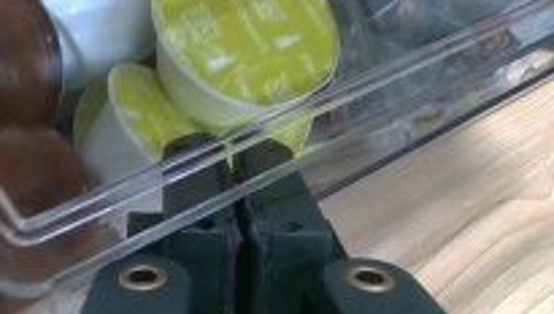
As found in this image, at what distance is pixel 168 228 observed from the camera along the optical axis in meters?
0.08

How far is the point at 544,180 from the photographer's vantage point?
30.8cm

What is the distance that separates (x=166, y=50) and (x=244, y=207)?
0.07 metres

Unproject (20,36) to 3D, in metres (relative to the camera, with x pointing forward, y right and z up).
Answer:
(0.146, -0.066, 0.031)

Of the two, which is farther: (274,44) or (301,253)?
(274,44)

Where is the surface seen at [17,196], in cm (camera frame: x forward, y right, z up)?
(11.5, -5.4, -0.8)

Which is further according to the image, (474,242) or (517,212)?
(517,212)

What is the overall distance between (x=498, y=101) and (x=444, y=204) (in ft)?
0.28

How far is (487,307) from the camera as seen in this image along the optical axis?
250mm

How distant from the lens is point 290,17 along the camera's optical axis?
0.17 metres

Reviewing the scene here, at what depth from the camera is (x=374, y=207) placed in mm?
263

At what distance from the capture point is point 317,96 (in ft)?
0.54

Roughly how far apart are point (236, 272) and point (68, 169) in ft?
0.20

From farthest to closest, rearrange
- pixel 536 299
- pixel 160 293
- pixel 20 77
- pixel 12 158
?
1. pixel 536 299
2. pixel 20 77
3. pixel 12 158
4. pixel 160 293

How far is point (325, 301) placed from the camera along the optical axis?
0.244ft

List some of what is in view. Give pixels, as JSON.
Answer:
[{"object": "drawer", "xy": [58, 209]}]

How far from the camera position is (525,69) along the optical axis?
0.720 feet

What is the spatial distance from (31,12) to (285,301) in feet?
0.36
